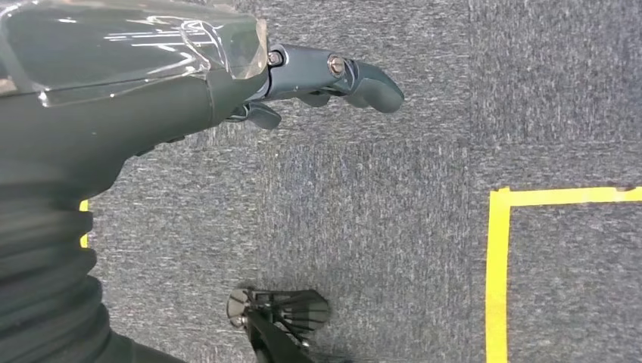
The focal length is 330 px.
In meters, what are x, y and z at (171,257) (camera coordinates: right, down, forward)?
(-0.261, 0.137, 0.565)

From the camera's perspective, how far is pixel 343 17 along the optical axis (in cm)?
57.6

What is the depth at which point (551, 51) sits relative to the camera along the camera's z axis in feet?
1.893

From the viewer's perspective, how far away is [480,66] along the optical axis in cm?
57.5

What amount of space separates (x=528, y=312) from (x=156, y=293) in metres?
0.648

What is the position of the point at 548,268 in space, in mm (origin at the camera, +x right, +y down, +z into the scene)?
(397, 157, 566)

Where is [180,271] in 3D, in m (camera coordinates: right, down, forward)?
(-0.245, 0.161, 0.564)

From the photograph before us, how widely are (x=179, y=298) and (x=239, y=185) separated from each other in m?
0.221

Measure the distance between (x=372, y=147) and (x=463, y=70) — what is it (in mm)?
213

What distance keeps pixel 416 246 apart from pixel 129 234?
0.503 metres

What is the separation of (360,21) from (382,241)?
0.390m

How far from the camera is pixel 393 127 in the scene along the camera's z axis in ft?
1.870

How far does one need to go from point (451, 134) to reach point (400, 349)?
38.2cm

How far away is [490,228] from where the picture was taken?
56.6 cm

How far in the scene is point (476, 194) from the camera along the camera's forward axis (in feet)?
1.865

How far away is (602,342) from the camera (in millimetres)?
563

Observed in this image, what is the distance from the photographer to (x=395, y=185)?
56.8cm

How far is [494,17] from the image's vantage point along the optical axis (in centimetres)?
57.7
